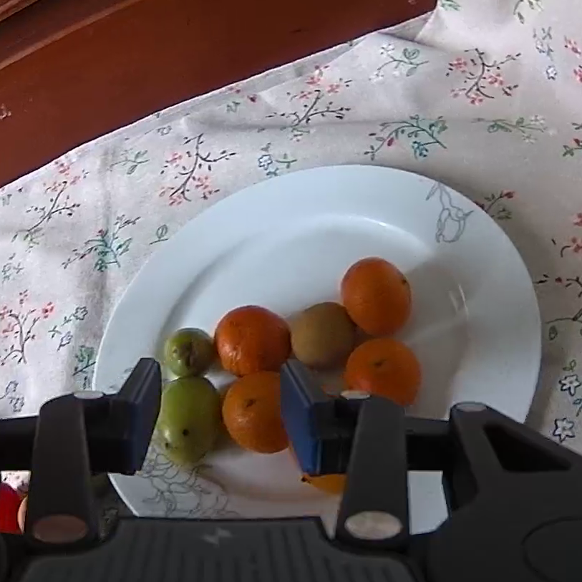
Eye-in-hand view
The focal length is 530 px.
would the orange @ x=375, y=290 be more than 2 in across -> no
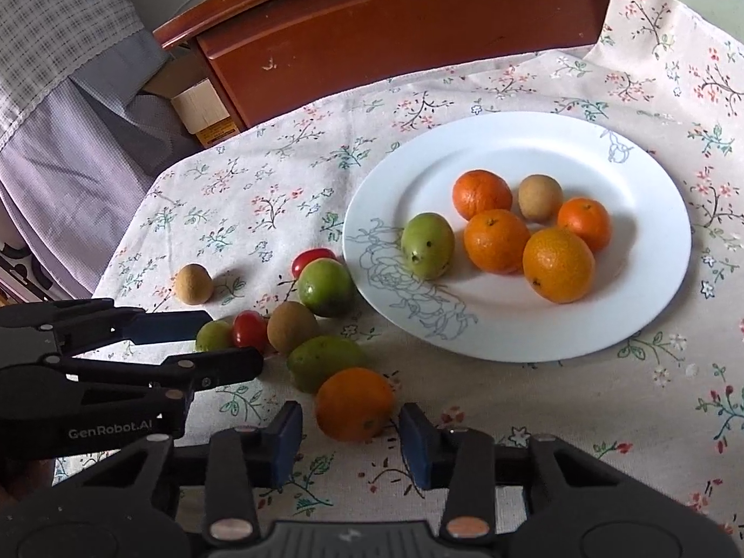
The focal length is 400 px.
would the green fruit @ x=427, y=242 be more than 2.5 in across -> no
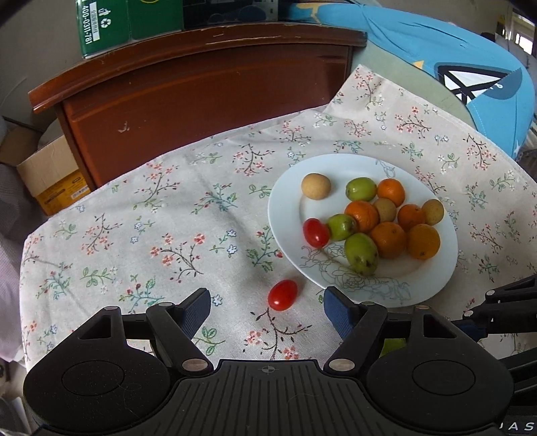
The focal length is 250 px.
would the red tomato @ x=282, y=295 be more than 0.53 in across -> yes
